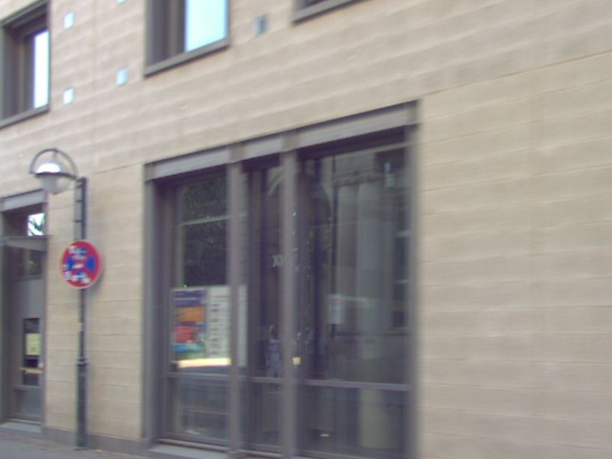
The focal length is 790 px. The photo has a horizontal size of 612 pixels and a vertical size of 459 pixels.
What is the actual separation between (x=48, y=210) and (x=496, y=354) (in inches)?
268

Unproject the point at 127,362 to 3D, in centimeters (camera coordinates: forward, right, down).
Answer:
(929, -214, 153)

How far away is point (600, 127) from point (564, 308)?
1.28 metres

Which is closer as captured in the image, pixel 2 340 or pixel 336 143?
pixel 336 143

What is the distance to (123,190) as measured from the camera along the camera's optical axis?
9.60 m

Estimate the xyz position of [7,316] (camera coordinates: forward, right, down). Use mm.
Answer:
(11565, -4438, 1254)

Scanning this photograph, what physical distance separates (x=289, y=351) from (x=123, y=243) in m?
2.95

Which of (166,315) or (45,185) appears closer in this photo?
(166,315)

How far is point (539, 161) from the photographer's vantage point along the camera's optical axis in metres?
6.11

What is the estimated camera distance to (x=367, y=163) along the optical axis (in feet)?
29.6

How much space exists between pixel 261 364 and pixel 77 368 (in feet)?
10.0

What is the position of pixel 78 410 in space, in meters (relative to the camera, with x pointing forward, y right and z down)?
(9.88, -2.92, 2.25)

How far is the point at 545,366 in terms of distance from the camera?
5.90 metres

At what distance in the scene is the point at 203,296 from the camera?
8.91 metres

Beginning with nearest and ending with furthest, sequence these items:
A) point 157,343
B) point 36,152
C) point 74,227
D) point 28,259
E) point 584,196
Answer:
point 584,196 < point 157,343 < point 74,227 < point 36,152 < point 28,259

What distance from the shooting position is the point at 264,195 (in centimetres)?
1014

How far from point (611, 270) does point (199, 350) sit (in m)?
4.78

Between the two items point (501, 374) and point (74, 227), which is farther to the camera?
point (74, 227)

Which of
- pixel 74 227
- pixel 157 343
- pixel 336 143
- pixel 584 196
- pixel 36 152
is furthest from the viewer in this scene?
pixel 36 152

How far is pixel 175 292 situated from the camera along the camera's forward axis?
925cm

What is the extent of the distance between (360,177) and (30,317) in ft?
17.6

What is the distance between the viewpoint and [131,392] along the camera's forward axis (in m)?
9.17

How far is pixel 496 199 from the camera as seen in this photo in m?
6.30
